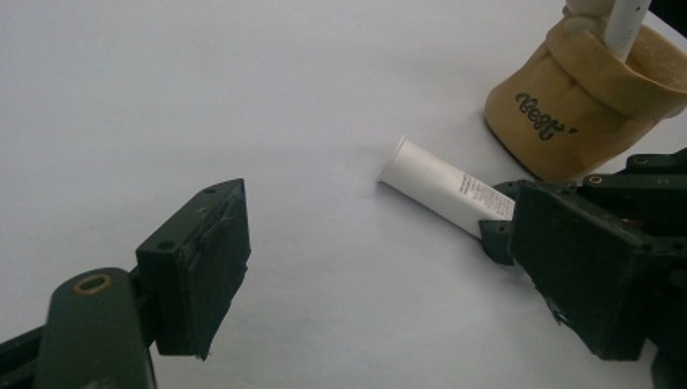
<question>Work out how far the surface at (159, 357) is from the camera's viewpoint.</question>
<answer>115 mm</answer>
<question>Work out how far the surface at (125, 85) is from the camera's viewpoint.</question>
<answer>184 mm</answer>
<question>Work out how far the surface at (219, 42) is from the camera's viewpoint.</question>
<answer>223 mm</answer>
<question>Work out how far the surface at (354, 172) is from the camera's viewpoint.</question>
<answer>187 mm</answer>
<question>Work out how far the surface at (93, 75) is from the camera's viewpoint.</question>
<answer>182 mm</answer>
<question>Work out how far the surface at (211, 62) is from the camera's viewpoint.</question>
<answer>210 mm</answer>
